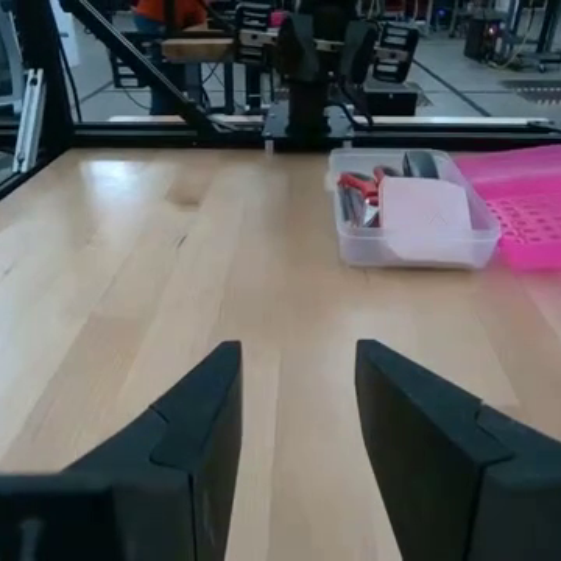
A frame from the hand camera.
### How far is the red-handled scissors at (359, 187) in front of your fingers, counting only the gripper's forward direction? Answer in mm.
The red-handled scissors at (359, 187): 425 millimetres.

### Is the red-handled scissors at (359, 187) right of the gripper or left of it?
My answer: right.

